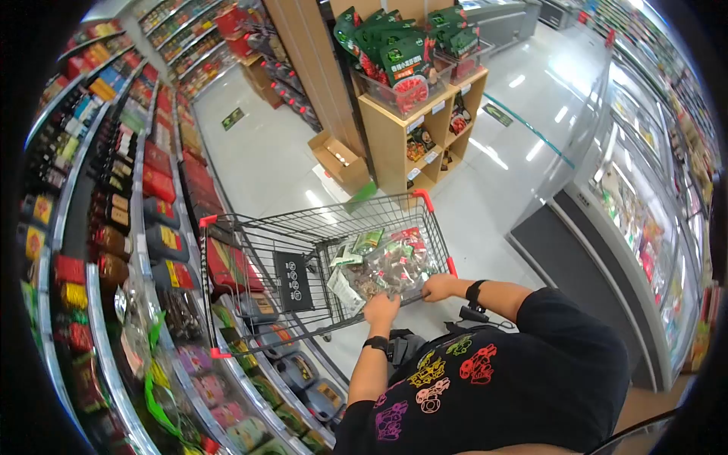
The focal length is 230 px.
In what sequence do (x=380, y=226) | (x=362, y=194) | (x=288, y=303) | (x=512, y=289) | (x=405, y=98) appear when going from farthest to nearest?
(x=362, y=194), (x=380, y=226), (x=288, y=303), (x=405, y=98), (x=512, y=289)

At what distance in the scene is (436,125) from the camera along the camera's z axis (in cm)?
105.9

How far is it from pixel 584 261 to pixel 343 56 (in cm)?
314.8

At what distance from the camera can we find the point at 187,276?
0.770 meters

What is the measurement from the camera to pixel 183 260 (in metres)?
0.831

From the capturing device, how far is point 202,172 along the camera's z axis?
1564mm

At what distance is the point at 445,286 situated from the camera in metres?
0.553

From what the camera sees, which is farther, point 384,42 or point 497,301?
point 384,42

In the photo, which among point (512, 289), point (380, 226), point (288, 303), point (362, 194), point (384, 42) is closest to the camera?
point (512, 289)

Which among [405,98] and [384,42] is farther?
[405,98]

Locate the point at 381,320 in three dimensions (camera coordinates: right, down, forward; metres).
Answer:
(0.022, 0.235, 0.553)

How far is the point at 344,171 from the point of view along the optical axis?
1239 millimetres

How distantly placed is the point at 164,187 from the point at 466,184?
1.952 m

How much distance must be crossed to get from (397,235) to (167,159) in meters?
1.739

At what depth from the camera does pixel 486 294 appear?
44.1 centimetres

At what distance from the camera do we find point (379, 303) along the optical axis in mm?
603

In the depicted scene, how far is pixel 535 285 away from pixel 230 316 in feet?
5.784

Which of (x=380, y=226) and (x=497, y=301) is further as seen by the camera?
(x=380, y=226)

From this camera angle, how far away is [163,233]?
30.38 inches

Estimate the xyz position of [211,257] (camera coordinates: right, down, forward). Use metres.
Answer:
(-0.841, 0.159, 1.002)

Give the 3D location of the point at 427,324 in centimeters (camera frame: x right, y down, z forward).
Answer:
(34.1, 61.2, 134.4)

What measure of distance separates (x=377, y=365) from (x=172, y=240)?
3.487 feet

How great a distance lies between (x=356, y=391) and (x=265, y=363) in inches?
27.93
